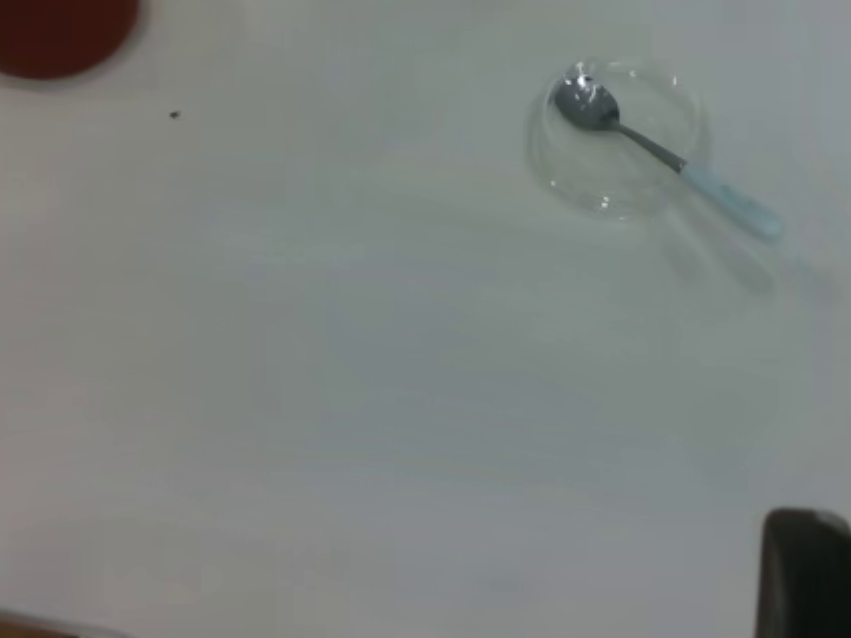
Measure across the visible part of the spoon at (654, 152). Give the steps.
True span ≈ 12.8 cm
Edge pixels: (557, 83), (776, 240)
Span in the image = sqrt((776 - 557)^2 + (240 - 83)^2) = 269 px
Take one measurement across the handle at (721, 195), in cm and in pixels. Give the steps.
True span ≈ 5.3 cm
Edge pixels: (682, 169), (779, 234)
Span in the image = sqrt((779 - 682)^2 + (234 - 169)^2) = 117 px
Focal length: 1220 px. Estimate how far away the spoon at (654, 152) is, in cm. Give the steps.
Depth = focal length * true span / span in the image = 1220 * 12.8 / 269 = 58.1 cm
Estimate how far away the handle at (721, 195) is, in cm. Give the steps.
Depth = focal length * true span / span in the image = 1220 * 5.3 / 117 = 55.3 cm
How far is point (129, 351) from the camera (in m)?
0.516
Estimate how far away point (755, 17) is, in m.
0.611
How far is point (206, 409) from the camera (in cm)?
50.3
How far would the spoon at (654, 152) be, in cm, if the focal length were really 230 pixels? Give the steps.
Depth = focal length * true span / span in the image = 230 * 12.8 / 269 = 10.9 cm
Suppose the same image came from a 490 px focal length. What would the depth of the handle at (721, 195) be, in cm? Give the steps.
Depth = focal length * true span / span in the image = 490 * 5.3 / 117 = 22.2 cm
